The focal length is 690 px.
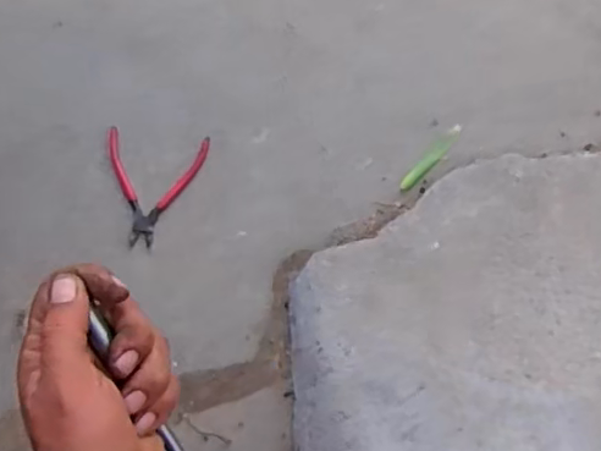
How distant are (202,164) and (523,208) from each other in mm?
366

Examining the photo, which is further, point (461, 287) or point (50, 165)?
point (50, 165)

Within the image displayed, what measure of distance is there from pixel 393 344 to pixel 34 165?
18.04 inches

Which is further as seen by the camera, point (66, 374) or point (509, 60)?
point (509, 60)

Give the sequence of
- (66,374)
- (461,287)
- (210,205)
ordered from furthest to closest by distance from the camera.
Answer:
(210,205) → (461,287) → (66,374)

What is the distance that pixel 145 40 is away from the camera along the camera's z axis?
0.84 m

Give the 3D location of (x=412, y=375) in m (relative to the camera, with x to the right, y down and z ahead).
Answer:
(0.110, 0.148, 0.683)

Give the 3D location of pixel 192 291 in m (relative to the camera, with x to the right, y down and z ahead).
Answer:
(-0.118, 0.072, 0.755)

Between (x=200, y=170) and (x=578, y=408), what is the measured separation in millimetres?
474

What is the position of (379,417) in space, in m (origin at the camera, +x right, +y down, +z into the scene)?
(0.076, 0.184, 0.666)

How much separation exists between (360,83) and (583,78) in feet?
0.90

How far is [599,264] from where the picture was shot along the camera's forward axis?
723 mm

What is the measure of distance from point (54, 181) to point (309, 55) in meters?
0.34

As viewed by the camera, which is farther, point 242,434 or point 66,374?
point 242,434

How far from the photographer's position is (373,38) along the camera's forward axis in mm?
854

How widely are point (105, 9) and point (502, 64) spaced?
19.50 inches

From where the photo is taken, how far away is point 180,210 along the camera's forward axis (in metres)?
0.80

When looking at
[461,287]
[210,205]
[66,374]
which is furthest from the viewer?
[210,205]

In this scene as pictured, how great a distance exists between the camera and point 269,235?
78.8 cm

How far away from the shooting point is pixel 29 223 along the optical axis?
78.1cm

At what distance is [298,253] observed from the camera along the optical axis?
2.576 feet

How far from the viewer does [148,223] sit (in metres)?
0.79

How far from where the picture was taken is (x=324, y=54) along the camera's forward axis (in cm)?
85.1
